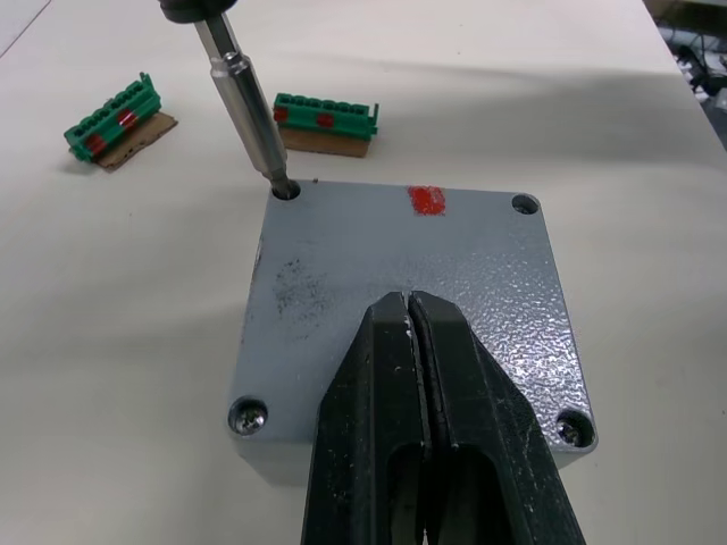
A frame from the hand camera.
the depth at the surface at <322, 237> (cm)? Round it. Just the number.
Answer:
11
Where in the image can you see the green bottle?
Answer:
Green bottle not found.
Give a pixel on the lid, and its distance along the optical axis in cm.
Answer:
<456, 261>, 11 centimetres
